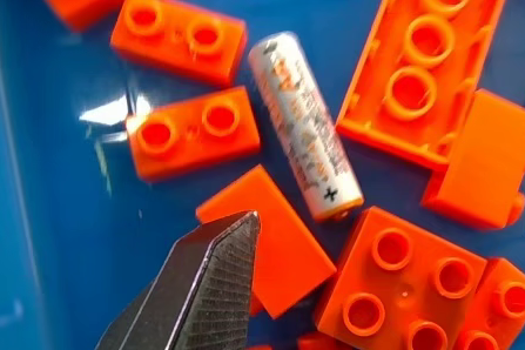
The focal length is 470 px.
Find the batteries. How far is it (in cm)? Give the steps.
Pixel: (305, 123)
Endpoints: (267, 38), (341, 215)
Span in the image = sqrt((341 - 267)^2 + (215 - 38)^2) = 192 px
Real span: about 5.1 cm
Distance from the camera = focal length * real span / span in the image = 470 * 5.1 / 192 = 12.5 cm
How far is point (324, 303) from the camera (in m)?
0.119
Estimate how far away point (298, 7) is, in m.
0.139
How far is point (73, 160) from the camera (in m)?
0.119
